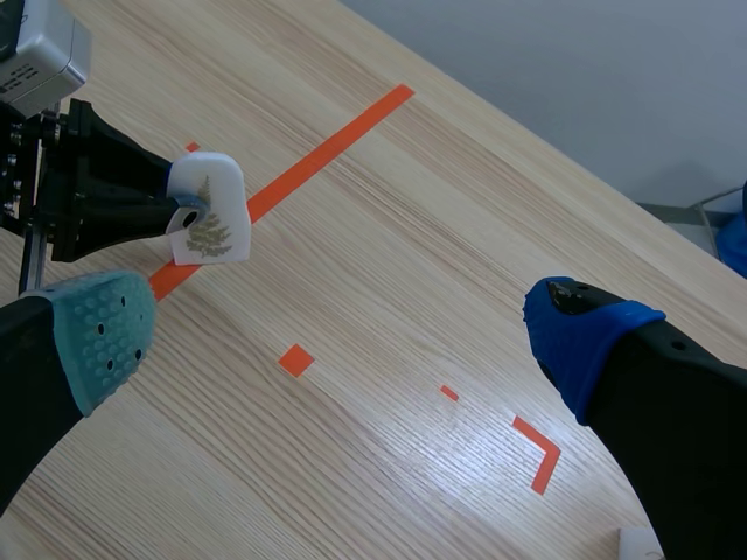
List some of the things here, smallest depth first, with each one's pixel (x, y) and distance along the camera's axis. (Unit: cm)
1. blue object: [104, 322], 8.9 cm
2. blue object: [574, 349], 9.6 cm

